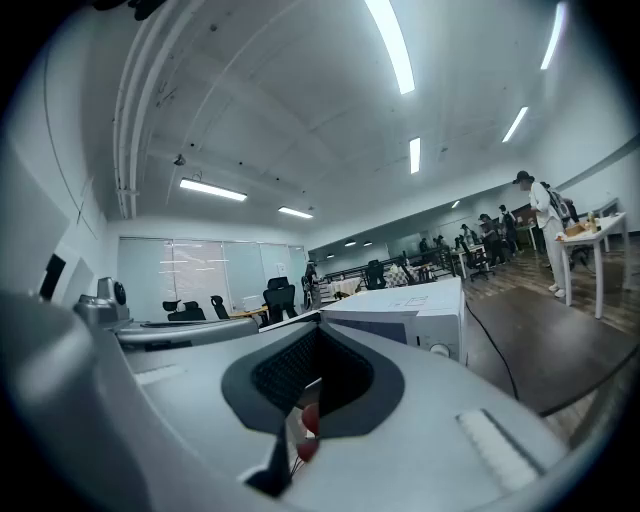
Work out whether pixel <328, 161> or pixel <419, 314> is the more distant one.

Pixel <328, 161> is the more distant one.

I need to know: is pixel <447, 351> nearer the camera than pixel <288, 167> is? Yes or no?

yes

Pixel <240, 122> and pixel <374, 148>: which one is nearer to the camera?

Pixel <240, 122> is the nearer one.

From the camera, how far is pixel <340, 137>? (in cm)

Pixel <340, 137> sits about 281 cm away.

